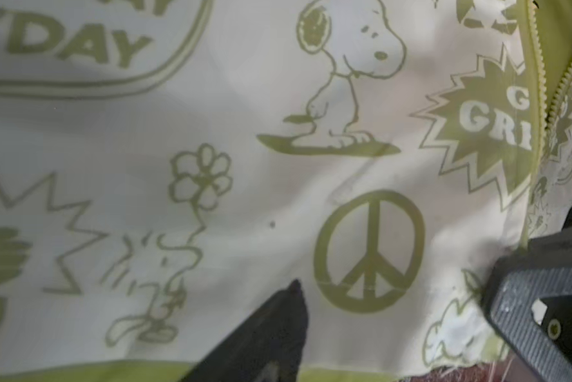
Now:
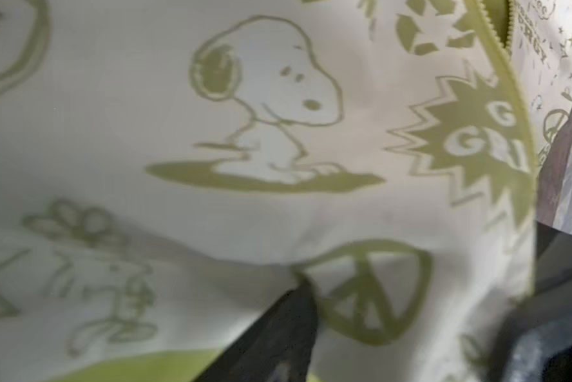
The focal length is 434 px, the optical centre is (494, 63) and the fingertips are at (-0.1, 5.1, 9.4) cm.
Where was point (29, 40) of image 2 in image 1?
[200, 7]
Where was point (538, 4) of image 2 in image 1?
out of view
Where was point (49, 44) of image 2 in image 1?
[212, 10]
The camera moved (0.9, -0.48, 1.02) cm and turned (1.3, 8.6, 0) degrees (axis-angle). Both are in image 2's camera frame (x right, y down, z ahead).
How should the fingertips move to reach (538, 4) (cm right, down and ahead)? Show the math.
Match in image 1: out of view, so can't triangulate
Estimated depth: about 34.2 cm
Right of the camera: about 3.5 cm
Down from the camera: about -4.4 cm
Offset = (right, down, depth) - fingertips = (3.5, -4.4, 34.2) - (-0.1, 5.1, 9.4) = (3.6, -9.5, 24.8) cm
Would closing now pinch that exact spot? no
